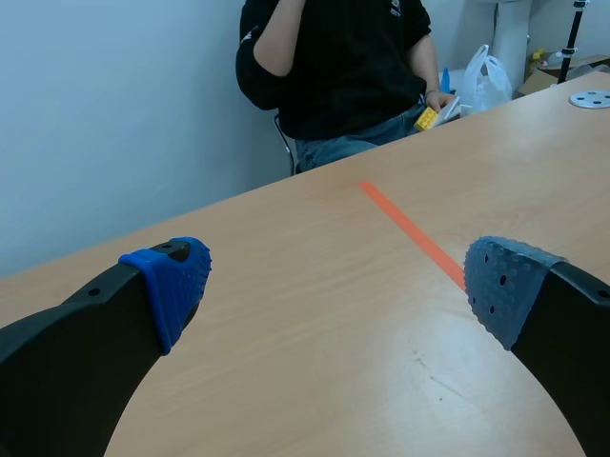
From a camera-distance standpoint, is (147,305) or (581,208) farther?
(581,208)

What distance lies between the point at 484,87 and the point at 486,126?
4.600 feet

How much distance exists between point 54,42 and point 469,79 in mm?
1790

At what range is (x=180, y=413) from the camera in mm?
348

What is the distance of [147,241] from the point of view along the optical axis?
1.892 feet

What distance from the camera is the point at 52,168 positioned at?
787mm

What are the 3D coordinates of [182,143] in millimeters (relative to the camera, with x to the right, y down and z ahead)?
(-320, -236, 953)

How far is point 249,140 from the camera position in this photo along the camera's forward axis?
107.8 centimetres

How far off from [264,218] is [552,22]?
253.4cm

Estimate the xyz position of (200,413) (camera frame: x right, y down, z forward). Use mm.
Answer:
(-100, 165, 345)

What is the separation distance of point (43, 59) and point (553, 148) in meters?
0.92

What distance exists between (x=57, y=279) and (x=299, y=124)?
0.68 m

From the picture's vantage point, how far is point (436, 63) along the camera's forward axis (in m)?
1.08

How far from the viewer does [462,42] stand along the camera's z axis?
241.8cm

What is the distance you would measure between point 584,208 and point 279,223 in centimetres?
39.4

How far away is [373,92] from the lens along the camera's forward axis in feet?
3.11

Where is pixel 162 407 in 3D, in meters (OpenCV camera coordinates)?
(-0.139, 0.165, 0.356)

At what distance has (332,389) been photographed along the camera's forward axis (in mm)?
339

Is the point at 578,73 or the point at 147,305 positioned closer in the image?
the point at 147,305

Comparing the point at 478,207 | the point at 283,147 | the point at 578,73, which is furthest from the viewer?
the point at 578,73

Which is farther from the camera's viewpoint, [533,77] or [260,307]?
[533,77]

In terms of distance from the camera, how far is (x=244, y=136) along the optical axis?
1.06 m

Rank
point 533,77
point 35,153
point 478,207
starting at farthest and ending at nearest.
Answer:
point 533,77, point 35,153, point 478,207
